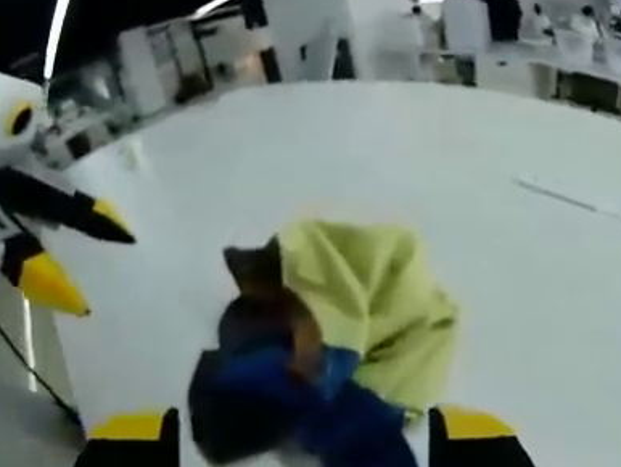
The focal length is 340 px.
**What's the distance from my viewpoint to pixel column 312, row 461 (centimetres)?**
Approx. 18.4 centimetres

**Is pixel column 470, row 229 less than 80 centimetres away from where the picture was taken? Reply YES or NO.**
YES

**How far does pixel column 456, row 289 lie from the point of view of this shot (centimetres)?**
Approx. 28.7 centimetres

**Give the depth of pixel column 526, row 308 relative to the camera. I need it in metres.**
Approx. 0.248 metres

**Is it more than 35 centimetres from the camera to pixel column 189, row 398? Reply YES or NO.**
NO

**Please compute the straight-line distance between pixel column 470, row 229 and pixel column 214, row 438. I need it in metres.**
Approx. 0.325 metres

